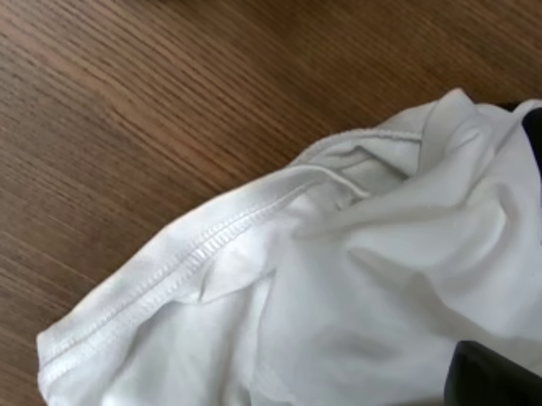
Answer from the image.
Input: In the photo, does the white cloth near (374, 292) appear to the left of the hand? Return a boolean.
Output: false
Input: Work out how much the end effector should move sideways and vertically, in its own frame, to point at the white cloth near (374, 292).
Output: right 65 millimeters, then down 47 millimeters
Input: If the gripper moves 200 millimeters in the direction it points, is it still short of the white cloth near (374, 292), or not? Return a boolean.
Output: false
